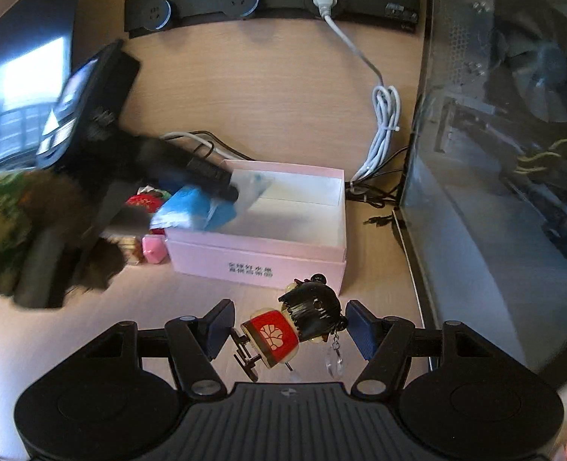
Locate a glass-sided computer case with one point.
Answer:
(510,172)

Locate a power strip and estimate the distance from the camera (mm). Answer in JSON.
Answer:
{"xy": [269, 3], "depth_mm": 315}

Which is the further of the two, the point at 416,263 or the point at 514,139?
the point at 416,263

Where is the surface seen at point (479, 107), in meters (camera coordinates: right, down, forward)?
(0.163, -0.106, 0.176)

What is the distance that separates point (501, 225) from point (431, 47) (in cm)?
24.7

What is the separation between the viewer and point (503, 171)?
5.86 inches

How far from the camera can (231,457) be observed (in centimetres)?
3.6

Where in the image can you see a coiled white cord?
(384,131)

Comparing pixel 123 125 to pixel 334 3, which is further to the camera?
pixel 123 125

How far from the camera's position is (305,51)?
0.37 meters

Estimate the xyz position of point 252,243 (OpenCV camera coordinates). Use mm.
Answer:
(-31, 13, 280)

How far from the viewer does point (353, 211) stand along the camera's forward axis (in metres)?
0.45

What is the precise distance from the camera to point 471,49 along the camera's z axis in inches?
6.68

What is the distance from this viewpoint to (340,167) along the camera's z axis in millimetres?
471

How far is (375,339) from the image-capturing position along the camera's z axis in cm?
8.9

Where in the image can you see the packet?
(198, 210)

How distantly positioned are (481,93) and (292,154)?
338mm

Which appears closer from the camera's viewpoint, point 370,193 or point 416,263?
point 416,263

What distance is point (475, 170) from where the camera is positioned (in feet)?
0.63

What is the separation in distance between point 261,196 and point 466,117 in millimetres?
333

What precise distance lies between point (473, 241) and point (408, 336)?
0.520 ft
